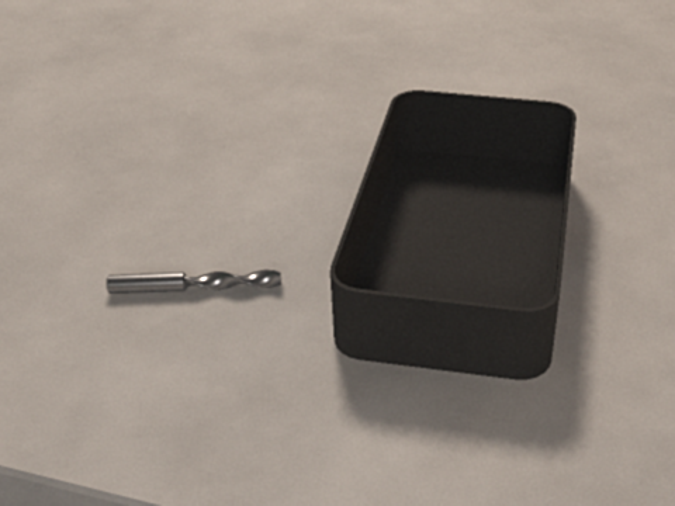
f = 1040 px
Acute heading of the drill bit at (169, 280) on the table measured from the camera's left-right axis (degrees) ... 0°
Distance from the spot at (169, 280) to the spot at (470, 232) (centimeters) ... 13.8 centimetres
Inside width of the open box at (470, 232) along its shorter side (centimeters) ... 8.7 centimetres
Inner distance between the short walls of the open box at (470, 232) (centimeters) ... 15.2 centimetres
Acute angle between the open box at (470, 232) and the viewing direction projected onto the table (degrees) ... 15°
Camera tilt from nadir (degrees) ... 51°
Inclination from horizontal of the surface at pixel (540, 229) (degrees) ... 0°
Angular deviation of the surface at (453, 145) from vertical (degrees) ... 0°
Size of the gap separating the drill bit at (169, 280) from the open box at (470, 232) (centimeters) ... 2.9 centimetres
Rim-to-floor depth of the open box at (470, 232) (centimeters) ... 3.5 centimetres
